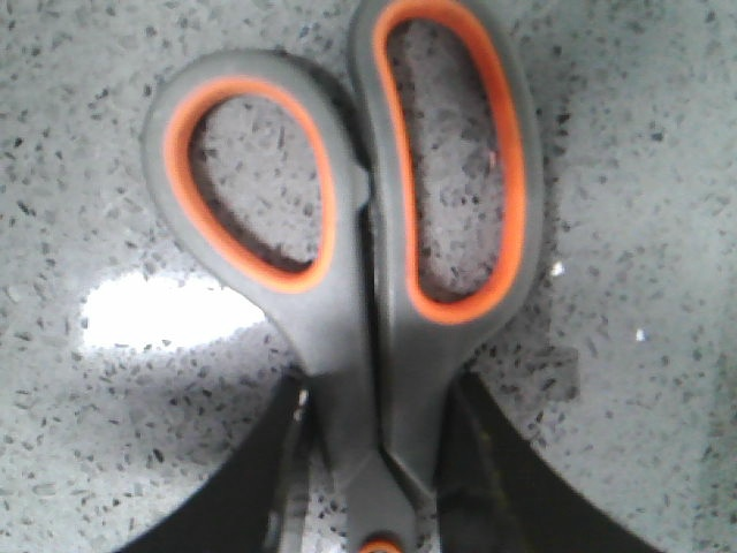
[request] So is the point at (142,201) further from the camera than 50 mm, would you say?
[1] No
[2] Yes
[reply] 2
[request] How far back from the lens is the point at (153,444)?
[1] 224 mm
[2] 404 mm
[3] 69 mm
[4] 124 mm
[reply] 4
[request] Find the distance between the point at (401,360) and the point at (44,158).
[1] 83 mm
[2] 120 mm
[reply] 1
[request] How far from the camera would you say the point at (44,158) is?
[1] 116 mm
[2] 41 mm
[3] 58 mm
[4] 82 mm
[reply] 1
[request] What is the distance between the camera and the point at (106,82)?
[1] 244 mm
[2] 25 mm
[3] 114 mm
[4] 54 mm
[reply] 3
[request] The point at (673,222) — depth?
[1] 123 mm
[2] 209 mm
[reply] 1
